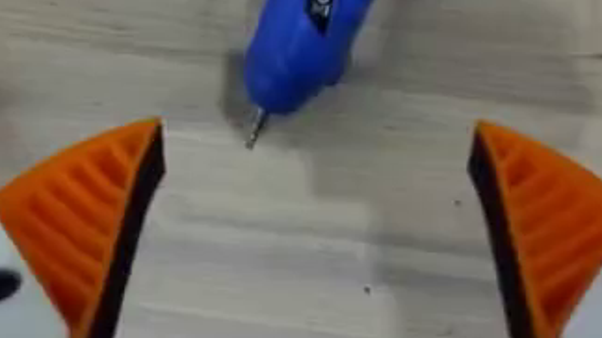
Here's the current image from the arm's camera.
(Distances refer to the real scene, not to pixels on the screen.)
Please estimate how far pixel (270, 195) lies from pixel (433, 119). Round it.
approx. 0.10 m
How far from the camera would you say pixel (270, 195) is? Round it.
approx. 0.38 m
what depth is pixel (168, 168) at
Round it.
approx. 0.37 m
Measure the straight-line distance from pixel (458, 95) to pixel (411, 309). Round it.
approx. 0.12 m
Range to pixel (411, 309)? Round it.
approx. 0.39 m
